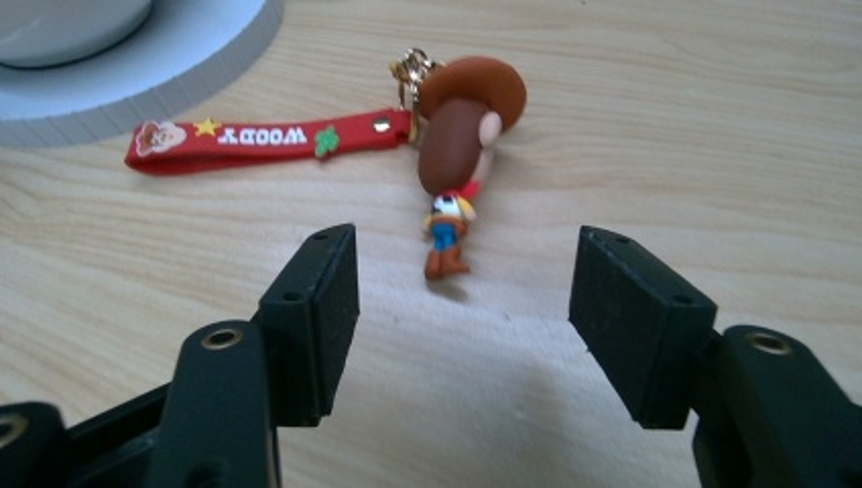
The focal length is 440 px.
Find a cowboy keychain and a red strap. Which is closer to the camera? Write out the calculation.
Cowboy keychain: at (468, 92), depth ≈ 14.5 cm
Red strap: at (171, 147), depth ≈ 16.6 cm
Compare the depths: 14.5 < 16.6
Closer: cowboy keychain
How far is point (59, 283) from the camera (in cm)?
14.9
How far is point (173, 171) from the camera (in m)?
0.172
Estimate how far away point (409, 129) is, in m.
0.172
